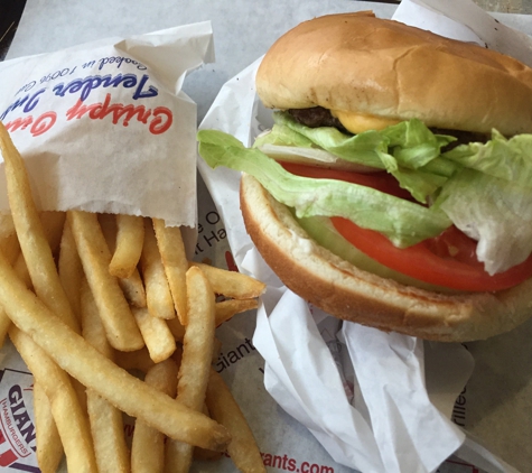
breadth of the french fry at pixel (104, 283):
10 millimeters
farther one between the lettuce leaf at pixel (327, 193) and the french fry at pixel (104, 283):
the french fry
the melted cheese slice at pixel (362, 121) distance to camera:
255 millimeters
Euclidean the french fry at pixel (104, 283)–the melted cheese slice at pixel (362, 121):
119 millimeters
